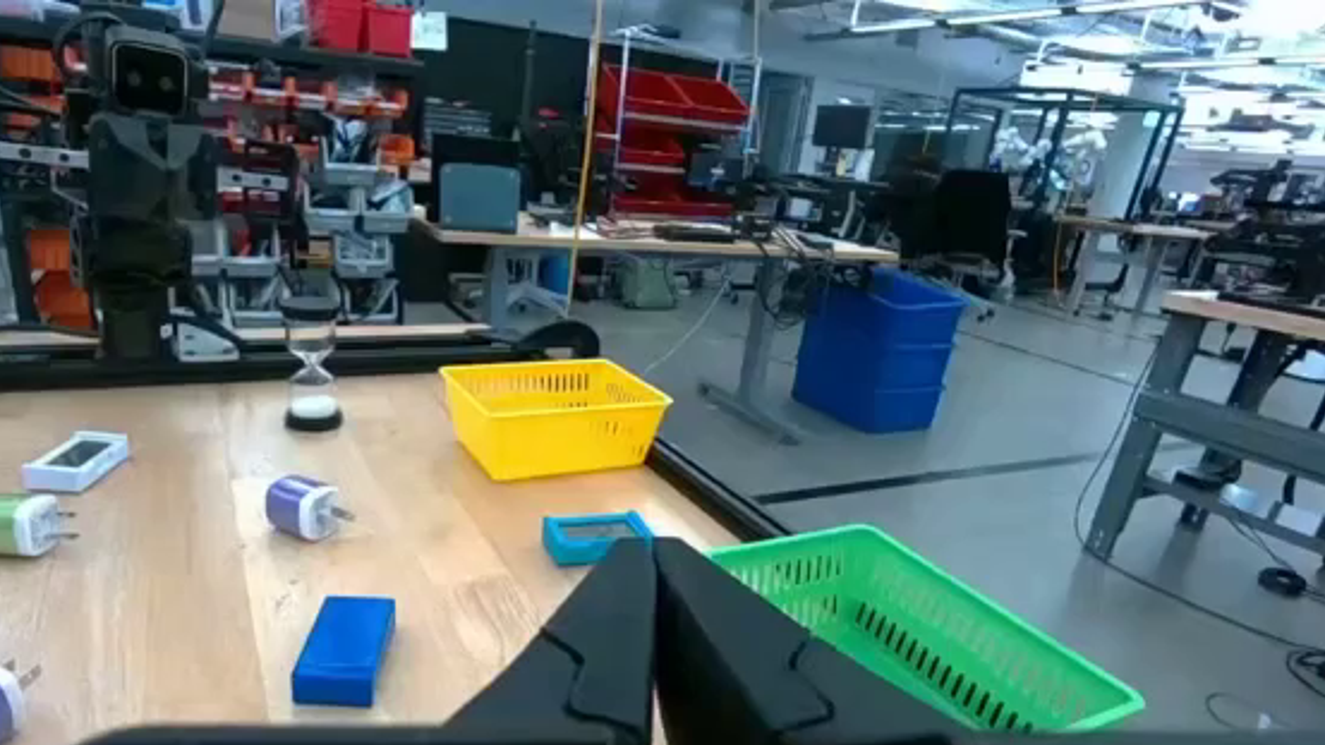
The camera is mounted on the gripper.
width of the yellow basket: 15.7 cm
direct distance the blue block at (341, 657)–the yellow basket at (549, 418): 25.0 cm
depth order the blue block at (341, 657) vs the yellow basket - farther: the yellow basket
